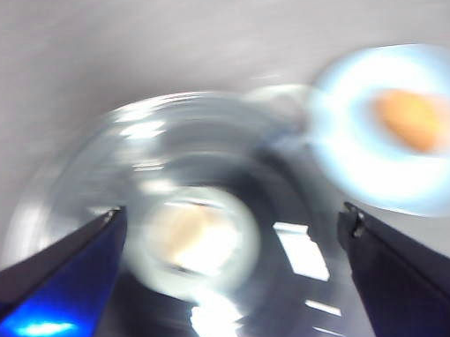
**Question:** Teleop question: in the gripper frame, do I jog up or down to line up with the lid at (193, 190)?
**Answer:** down

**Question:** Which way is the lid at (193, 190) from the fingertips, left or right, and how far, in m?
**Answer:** left by 0.027

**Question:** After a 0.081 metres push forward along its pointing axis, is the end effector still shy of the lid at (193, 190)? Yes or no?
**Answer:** Yes

